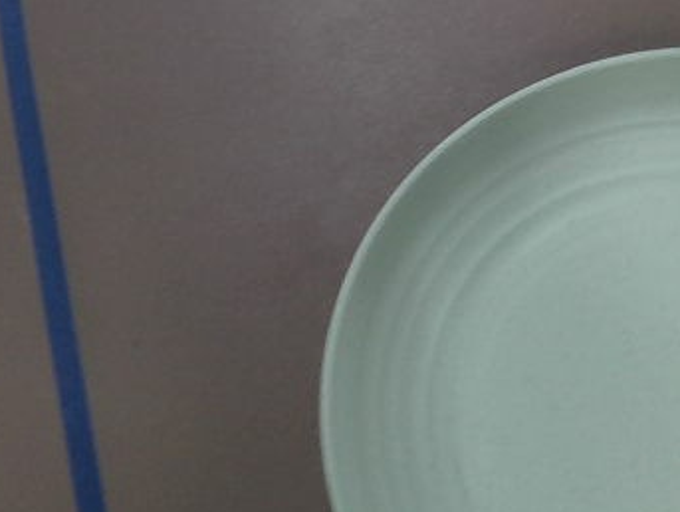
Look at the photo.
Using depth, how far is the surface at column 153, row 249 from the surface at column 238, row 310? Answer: 3.7 cm
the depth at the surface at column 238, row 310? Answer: 30.7 cm
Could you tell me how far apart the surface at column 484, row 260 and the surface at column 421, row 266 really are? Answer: 2.2 cm
